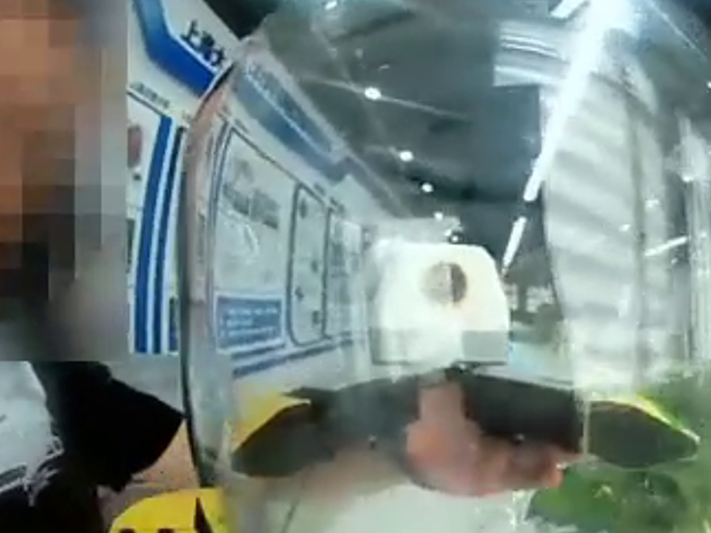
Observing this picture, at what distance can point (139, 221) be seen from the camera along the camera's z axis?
6.355 feet

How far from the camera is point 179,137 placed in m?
2.14

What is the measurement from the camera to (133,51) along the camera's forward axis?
1.70 metres

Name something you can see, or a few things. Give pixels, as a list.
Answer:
- green plant [687, 481]

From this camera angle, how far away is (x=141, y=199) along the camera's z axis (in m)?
1.93

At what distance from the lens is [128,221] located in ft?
6.11
